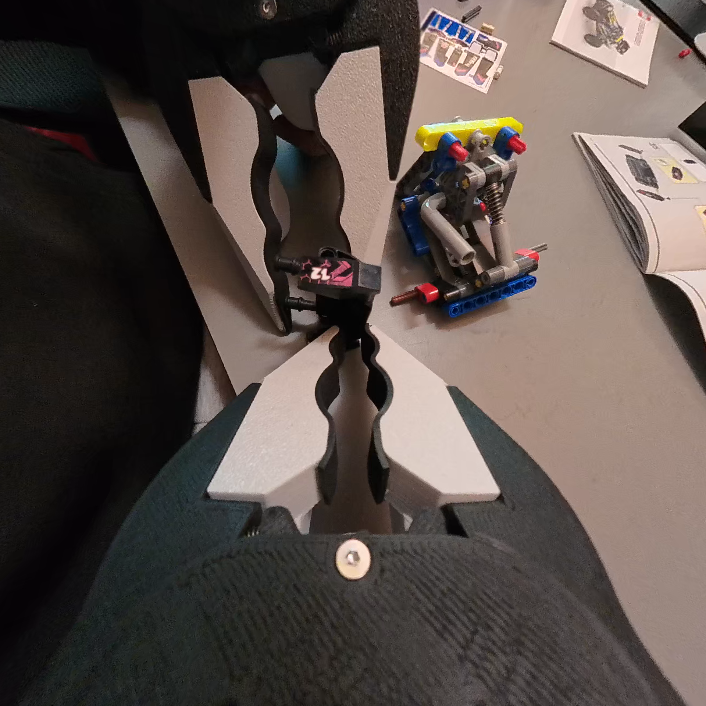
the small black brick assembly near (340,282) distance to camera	9.8 centimeters.
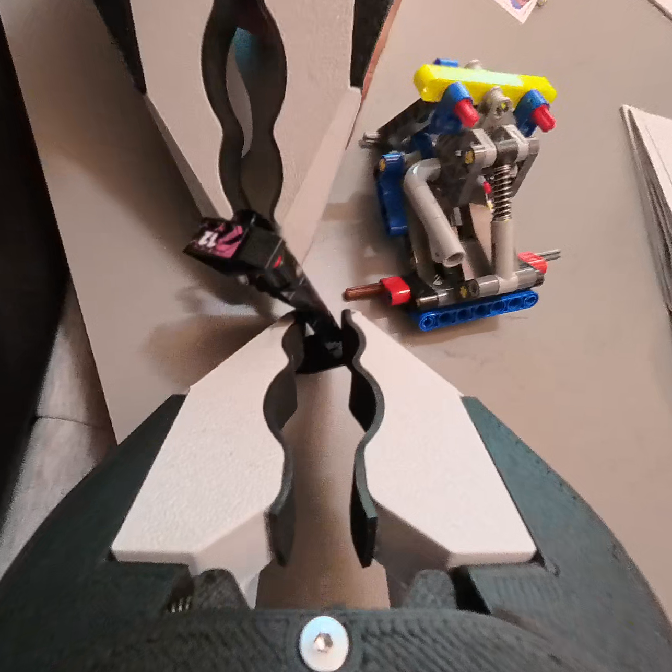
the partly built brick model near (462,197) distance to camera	15.5 centimeters.
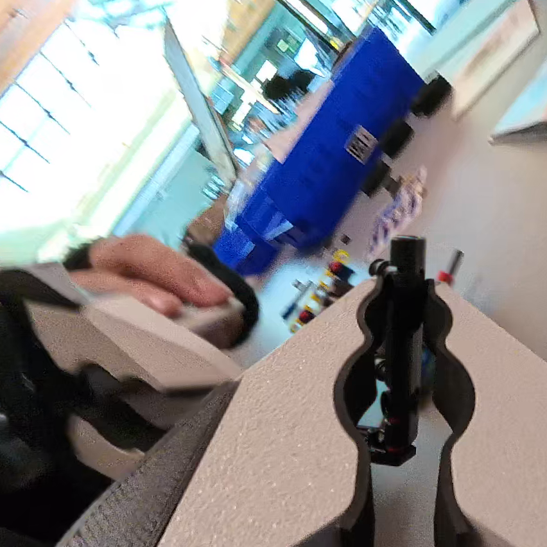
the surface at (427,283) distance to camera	13.2 centimeters.
